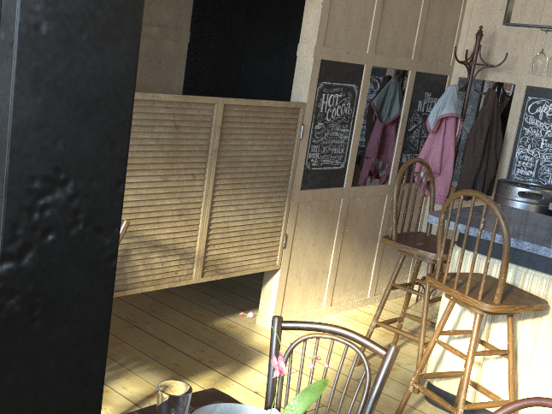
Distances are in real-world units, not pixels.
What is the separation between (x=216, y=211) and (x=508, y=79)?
7.89 ft

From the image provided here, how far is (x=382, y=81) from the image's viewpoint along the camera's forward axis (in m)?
4.90

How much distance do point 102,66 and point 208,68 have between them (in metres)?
5.65

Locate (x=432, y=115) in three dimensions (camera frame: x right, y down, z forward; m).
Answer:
(1.04, -0.61, 5.17)

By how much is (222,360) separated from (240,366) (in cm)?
11

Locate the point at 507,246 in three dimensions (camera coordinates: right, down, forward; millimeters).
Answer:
(925, 160, 3137)

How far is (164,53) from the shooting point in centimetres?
484

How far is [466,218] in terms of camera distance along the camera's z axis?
3.82 m

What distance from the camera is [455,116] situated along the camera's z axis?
201 inches

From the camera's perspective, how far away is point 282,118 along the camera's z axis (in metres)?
4.26

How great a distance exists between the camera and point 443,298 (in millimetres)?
3907

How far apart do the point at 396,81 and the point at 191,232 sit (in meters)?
1.89

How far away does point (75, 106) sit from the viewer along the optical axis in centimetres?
25

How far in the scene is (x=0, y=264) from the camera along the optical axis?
0.25 m

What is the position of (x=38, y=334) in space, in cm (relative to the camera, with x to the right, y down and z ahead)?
(-9, 5, 26)

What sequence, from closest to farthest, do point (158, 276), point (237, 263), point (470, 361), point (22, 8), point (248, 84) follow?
1. point (22, 8)
2. point (470, 361)
3. point (158, 276)
4. point (237, 263)
5. point (248, 84)

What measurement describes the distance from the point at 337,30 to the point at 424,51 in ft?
3.24

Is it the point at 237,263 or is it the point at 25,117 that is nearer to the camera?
the point at 25,117

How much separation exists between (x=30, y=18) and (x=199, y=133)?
11.8 ft

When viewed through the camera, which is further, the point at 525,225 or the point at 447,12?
the point at 447,12

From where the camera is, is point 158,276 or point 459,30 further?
point 459,30

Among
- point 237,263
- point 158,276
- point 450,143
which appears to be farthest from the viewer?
point 450,143

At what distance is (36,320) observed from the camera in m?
0.26
